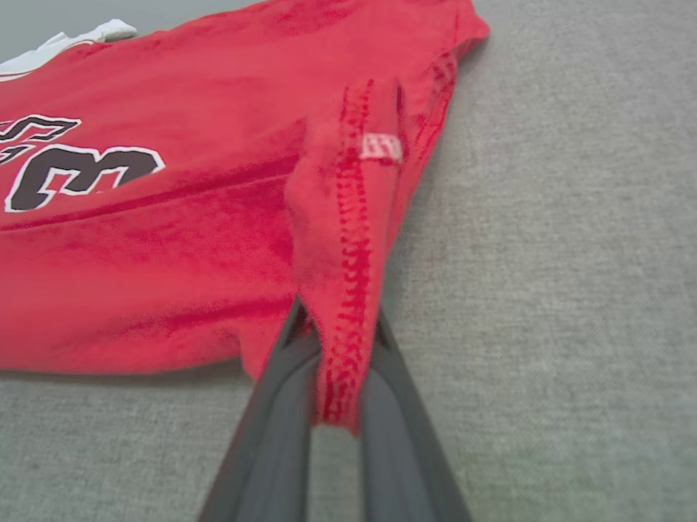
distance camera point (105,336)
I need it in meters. ~0.128 meters
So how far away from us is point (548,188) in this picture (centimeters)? ~14.0 centimeters
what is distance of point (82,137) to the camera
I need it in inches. ~8.1 inches
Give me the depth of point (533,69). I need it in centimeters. ~18.0 centimeters
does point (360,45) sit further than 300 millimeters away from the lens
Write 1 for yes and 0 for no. 0
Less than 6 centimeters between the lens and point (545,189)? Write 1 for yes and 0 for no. 0
